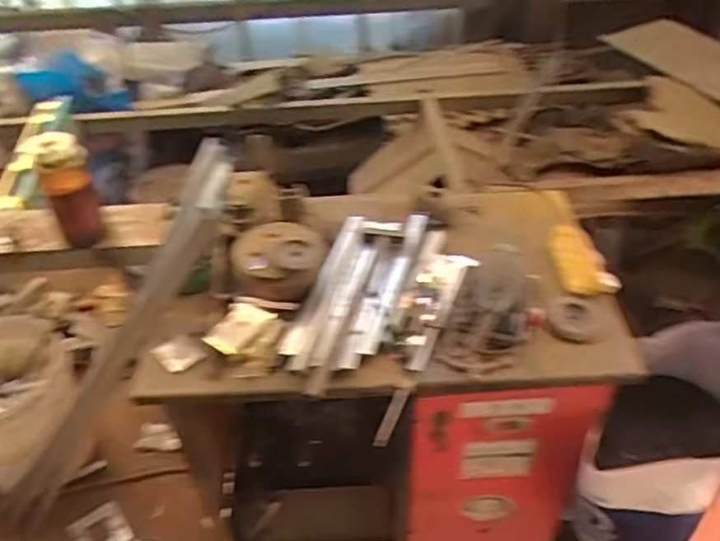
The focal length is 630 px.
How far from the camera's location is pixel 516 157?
1.866 m

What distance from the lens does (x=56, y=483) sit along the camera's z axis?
1.741 meters

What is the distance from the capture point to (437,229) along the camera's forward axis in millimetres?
1270

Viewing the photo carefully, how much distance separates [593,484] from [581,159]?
3.695 ft

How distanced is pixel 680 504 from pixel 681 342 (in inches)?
11.78

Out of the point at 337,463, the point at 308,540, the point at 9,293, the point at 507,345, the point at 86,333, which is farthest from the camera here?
the point at 9,293

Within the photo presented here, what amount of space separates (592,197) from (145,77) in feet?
4.959

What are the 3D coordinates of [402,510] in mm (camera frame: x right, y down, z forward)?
(100, 563, 1477)

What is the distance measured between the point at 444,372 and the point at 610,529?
1.801 ft

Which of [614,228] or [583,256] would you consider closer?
[583,256]

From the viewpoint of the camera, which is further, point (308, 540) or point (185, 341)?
point (308, 540)

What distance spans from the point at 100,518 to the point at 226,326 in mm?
939

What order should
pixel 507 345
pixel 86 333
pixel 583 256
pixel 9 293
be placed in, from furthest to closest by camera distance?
pixel 9 293, pixel 86 333, pixel 583 256, pixel 507 345

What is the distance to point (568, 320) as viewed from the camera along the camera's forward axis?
107.1 cm

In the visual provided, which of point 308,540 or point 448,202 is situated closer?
point 448,202

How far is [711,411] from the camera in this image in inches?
49.50

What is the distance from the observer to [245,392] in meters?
0.987

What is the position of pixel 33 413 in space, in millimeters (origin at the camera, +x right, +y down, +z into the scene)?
(-735, 322, 1417)

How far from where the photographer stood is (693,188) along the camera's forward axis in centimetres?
164.4

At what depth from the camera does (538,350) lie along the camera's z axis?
3.371 ft

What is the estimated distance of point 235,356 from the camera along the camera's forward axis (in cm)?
100.6

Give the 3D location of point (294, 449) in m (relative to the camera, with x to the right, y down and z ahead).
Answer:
(-0.176, 0.481, 1.690)

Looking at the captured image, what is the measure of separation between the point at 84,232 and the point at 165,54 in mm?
1374
